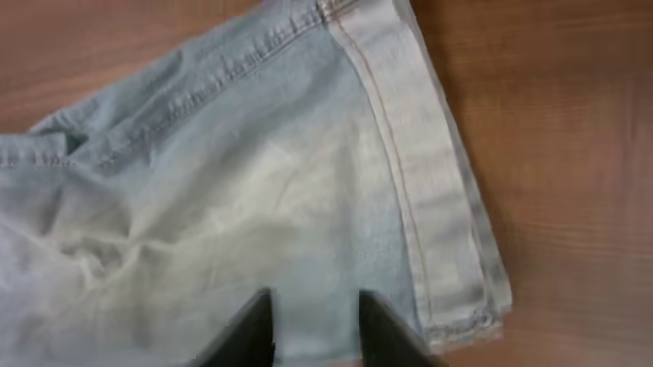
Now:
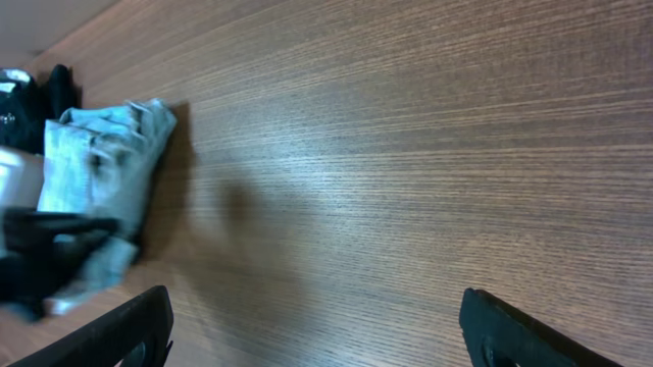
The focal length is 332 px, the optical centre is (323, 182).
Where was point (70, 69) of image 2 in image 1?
out of view
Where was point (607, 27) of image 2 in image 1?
out of view
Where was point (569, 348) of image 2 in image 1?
on the gripper
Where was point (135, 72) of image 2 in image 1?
out of view
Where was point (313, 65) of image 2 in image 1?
out of view
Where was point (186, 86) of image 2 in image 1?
out of view
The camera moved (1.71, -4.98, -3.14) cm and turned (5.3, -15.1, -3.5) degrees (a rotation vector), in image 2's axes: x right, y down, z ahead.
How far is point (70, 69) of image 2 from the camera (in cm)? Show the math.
Match in image 1: out of view, so can't triangulate
Depth by eye ≈ 49.8 cm
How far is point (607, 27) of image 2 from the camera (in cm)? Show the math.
Match in image 1: out of view, so can't triangulate
Depth by eye ≈ 16.3 cm
